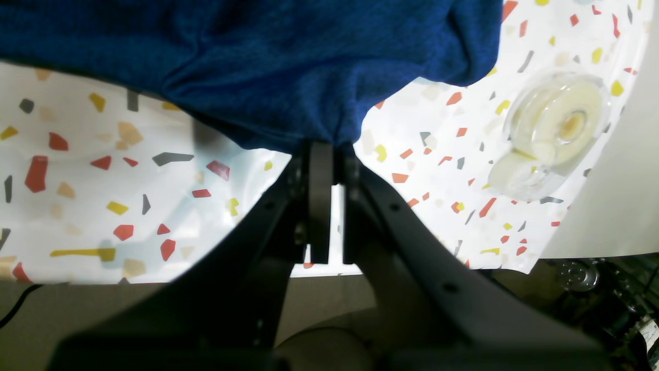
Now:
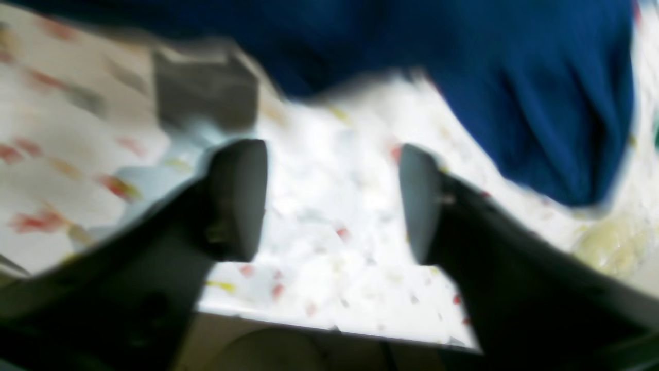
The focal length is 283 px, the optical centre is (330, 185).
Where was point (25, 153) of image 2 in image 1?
out of view
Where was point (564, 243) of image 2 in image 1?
[506, 140]
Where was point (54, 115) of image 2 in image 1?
out of view
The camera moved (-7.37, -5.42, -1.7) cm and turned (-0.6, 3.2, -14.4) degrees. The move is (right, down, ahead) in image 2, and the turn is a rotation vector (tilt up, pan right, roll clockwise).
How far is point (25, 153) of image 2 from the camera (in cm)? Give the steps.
In image 1: out of view, so can't triangulate
Depth ≈ 11.8 cm
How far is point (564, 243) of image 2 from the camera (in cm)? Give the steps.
In image 1: (506, 140)
Lens distortion: small
Corrected for the turn = (506, 140) rotated by (0.6, -3.2, 14.4) degrees = (491, 180)
Shift in x = 491 − 564 = -73 px
Pixels from centre = 491 − 330 = 161 px
Depth = (focal length × move right − pixels from centre × move ahead) / shift = (283 × (-7.37) − 161 × (-1.7)) / (-73) = (-2085.71 − (-273.7)) / (-73) = -1812.01 / (-73) = 24.8 cm
